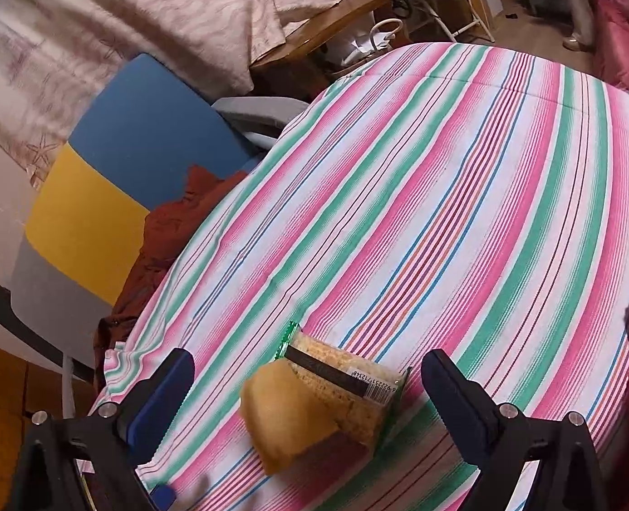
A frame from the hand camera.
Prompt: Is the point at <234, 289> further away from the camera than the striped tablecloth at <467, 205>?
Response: yes

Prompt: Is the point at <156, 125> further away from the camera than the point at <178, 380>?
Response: yes

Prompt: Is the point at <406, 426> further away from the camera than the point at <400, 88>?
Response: no

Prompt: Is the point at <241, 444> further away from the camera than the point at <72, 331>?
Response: no

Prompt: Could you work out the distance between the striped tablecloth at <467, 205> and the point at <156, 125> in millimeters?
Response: about 846 mm

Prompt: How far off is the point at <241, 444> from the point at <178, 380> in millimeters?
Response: about 165 mm

